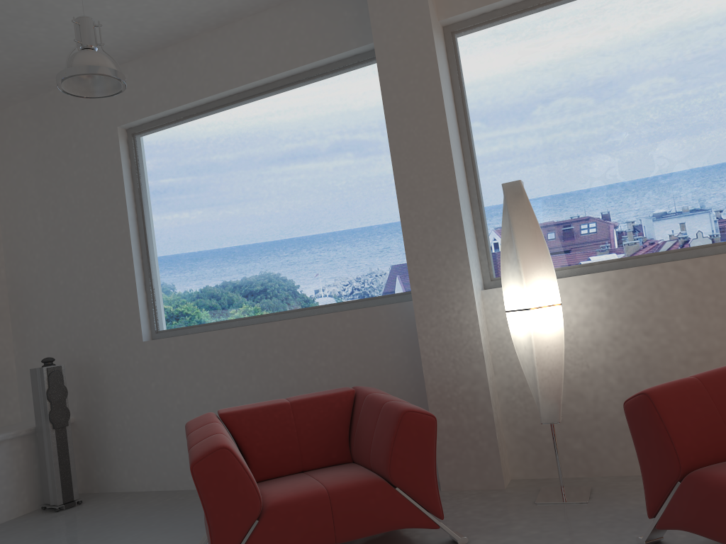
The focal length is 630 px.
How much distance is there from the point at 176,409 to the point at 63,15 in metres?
2.99

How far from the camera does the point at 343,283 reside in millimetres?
4552

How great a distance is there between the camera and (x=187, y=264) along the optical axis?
5102mm

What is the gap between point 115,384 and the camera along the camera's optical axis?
5218 mm

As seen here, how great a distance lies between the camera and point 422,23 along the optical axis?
3.99 metres

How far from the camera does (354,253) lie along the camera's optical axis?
4.52 metres

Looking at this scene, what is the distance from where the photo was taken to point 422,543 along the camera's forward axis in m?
3.08

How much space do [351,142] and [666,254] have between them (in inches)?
87.0

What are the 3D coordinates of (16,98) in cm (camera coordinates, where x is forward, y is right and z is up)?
(559, -308, 154)

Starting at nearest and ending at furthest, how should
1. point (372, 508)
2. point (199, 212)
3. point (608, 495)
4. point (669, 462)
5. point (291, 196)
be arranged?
point (669, 462)
point (372, 508)
point (608, 495)
point (291, 196)
point (199, 212)

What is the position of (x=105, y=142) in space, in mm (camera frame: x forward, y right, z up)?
(5284, -2160, 1093)

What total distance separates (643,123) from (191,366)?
362 cm

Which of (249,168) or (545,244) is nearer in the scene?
(545,244)

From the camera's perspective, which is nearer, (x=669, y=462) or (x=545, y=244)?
(x=669, y=462)

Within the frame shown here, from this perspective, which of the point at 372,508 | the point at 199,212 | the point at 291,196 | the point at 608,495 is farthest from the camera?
the point at 199,212

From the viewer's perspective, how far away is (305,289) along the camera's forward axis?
4.67 metres

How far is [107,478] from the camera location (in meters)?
5.24

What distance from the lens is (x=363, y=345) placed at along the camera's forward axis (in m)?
4.35

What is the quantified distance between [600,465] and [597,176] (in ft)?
5.74

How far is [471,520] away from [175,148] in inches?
143

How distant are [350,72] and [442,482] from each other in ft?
9.47

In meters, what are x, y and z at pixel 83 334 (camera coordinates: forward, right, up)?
(5.37, -2.39, -0.54)

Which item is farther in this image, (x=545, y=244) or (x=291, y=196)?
(x=291, y=196)
